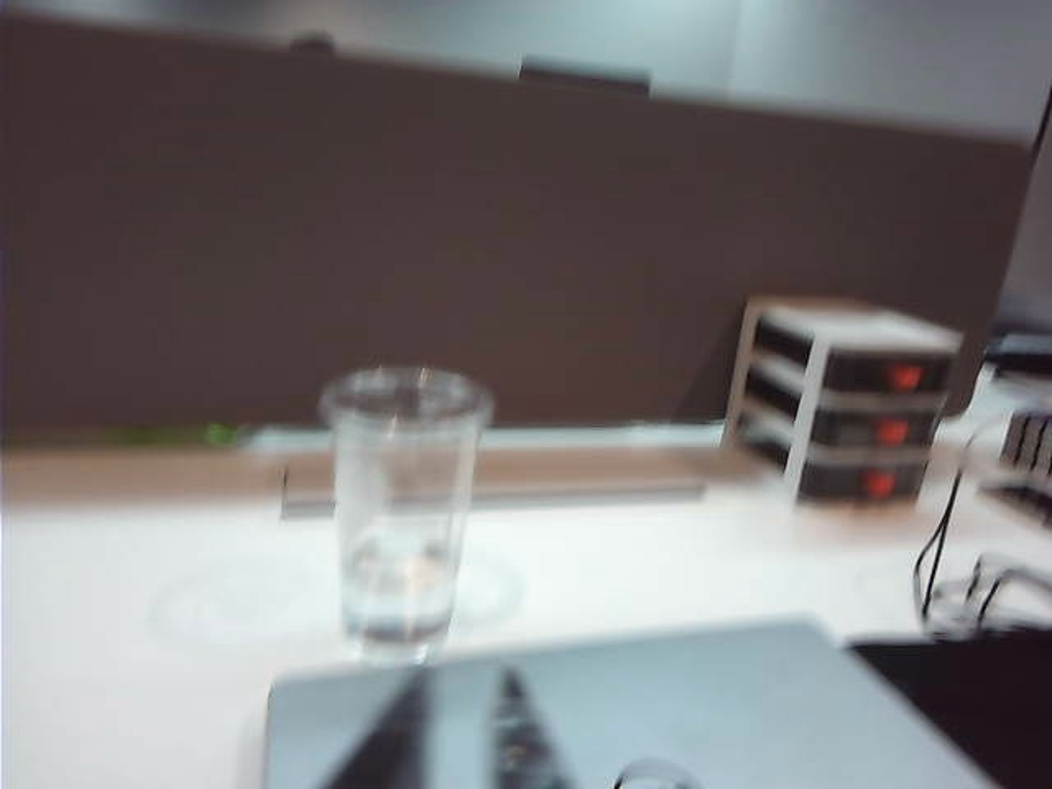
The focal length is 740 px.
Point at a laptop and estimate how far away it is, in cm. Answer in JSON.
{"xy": [691, 709], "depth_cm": 38.2}
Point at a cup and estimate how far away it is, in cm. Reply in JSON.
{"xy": [403, 502], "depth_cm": 39.5}
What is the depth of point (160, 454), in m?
0.668
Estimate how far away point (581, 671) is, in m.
0.401
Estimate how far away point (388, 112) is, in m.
0.620
